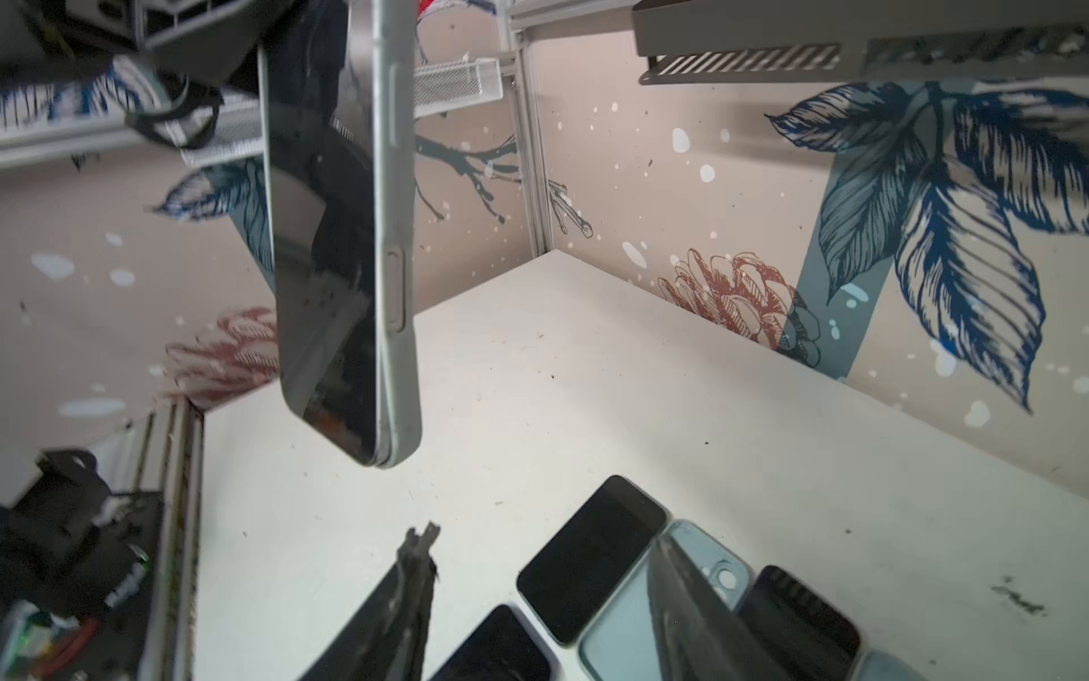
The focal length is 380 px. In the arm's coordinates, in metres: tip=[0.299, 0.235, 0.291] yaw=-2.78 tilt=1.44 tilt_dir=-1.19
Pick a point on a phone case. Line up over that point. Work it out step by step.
Phone case: pixel (618, 654)
Going straight down, the gripper lands: below the image
Error right in the image ≈ 0.025 m
Error up in the image ≈ 0.066 m
Image right, in the arm's axes = (cos(yaw), sin(yaw)) = (cos(-2.78), sin(-2.78)) = (-0.935, -0.354)
Image up, in the arm's axes = (-sin(yaw), cos(yaw)) = (0.354, -0.935)
Move = error right * image right + error up * image up = 0.025 * (-0.935, -0.354) + 0.066 * (0.354, -0.935) = (0.000, -0.071) m
New position = tip + move = (0.299, 0.235) + (0.000, -0.071) = (0.299, 0.164) m
Length of the move = sqrt(0.000^2 + (-0.071)^2) = 0.071 m
Lined up before the move (within 0.02 m)? 0.071 >= 0.02, so no
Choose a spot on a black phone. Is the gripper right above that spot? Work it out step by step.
Black phone: pixel (569, 580)
Going straight down, the gripper lands: below the image
Error right in the image ≈ -0.010 m
Error up in the image ≈ 0.117 m
Image right, in the arm's axes = (cos(yaw), sin(yaw)) = (cos(-2.78), sin(-2.78)) = (-0.935, -0.354)
Image up, in the arm's axes = (-sin(yaw), cos(yaw)) = (0.354, -0.935)
Move = error right * image right + error up * image up = -0.010 * (-0.935, -0.354) + 0.117 * (0.354, -0.935) = (0.051, -0.106) m
New position = tip + move = (0.299, 0.235) + (0.051, -0.106) = (0.350, 0.129) m
Length of the move = sqrt(0.051^2 + (-0.106)^2) = 0.118 m
Lined up (within 0.02 m)? 0.118 >= 0.02, so no
